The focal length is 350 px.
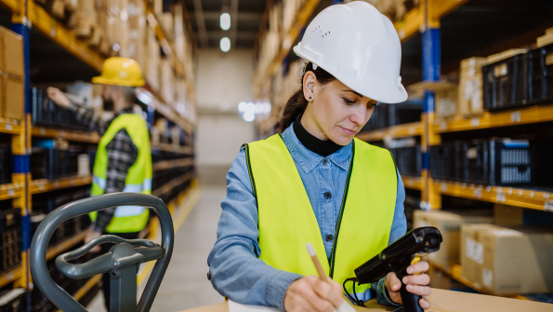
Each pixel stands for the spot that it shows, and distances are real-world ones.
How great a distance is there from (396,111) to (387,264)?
3.01 meters

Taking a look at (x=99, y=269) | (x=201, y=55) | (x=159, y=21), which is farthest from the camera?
(x=201, y=55)

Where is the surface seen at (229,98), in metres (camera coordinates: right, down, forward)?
(-2.30, -2.80, 16.94)

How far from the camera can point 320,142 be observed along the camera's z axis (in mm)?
1274

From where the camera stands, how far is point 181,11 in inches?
388

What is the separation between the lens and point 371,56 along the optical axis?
1.14 meters

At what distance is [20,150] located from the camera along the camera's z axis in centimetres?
237

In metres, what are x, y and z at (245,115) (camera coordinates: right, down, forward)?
(-1.51, -2.01, 17.16)

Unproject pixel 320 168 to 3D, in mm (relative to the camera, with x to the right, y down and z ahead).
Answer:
(158, 44, 1258)

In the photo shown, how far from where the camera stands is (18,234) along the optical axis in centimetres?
237

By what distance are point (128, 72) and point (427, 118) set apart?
2.66 meters

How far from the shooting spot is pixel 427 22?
2726 millimetres

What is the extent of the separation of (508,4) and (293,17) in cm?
368

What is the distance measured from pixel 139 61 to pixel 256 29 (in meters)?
10.5

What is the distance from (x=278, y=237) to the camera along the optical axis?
1116mm

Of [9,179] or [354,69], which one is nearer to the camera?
[354,69]

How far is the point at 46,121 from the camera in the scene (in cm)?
271

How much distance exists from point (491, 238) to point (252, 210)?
1.64 meters

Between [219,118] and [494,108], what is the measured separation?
15.7 meters

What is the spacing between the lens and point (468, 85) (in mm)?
2538

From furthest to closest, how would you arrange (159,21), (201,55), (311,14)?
(201,55) → (159,21) → (311,14)

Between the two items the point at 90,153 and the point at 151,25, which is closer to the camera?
the point at 90,153

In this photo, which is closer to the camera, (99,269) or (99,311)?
(99,269)
